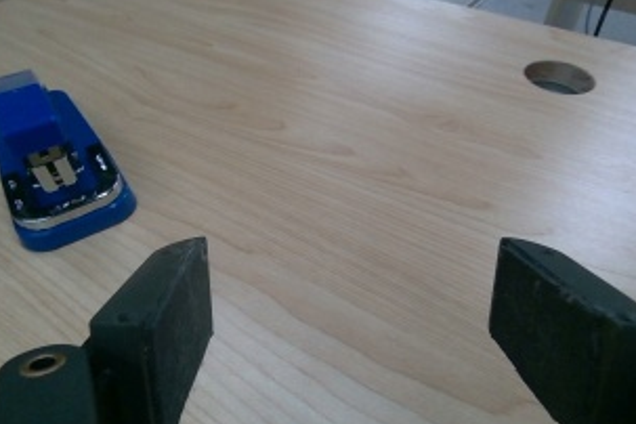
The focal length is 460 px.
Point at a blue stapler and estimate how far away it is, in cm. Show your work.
Pixel: (68, 192)
Edge pixels: (19, 74), (84, 235)
Size in pixels = sqrt((84 - 19)^2 + (235 - 74)^2) = 174 px
Actual size ≈ 8.8 cm
Distance from the camera = focal length * actual size / size in pixels = 460 * 8.8 / 174 = 23.3 cm
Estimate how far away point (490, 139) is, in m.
0.283
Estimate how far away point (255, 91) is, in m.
0.320
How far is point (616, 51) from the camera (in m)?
0.360
